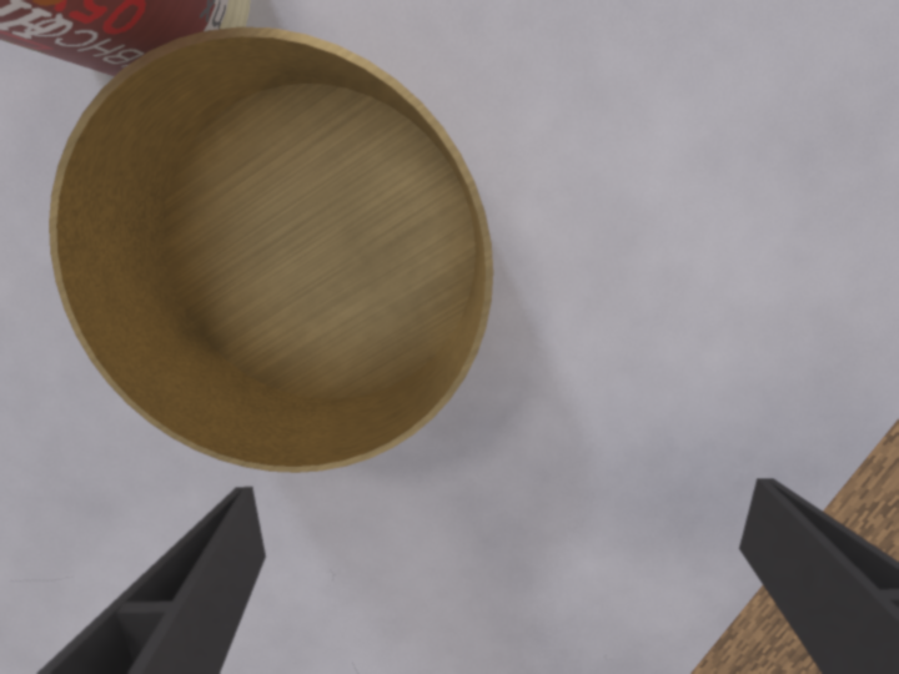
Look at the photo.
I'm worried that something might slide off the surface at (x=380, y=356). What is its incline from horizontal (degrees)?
0

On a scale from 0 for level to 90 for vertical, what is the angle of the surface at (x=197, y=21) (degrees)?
90

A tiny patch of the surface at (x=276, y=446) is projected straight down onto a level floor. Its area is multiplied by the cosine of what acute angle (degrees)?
89

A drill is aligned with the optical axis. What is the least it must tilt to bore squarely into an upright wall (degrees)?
74

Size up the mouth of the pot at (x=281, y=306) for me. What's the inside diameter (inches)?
4.5

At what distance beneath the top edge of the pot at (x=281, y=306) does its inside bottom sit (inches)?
1.9

